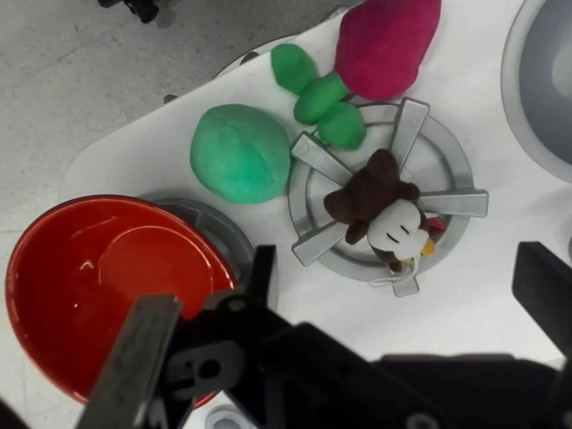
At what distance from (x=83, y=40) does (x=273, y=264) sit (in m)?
0.831

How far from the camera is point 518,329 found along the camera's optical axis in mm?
333

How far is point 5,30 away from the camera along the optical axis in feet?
2.738

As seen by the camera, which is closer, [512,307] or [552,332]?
[552,332]

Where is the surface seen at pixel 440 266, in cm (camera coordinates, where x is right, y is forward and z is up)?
(12.0, 32.9, -4.0)

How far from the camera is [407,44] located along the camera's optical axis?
25.8cm

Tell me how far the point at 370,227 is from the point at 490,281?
121 millimetres

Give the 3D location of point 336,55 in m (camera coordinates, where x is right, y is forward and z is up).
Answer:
(0.034, 0.285, 0.104)

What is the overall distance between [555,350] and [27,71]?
0.938m

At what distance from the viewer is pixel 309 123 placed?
312 mm

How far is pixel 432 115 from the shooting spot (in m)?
0.302

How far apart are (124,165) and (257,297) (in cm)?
27.3

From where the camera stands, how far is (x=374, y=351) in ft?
1.186

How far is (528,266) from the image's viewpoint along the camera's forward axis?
0.480 feet

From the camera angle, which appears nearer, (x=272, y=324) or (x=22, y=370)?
(x=272, y=324)

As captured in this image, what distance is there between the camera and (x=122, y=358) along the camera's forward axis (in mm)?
97

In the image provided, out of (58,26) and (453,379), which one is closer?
(453,379)
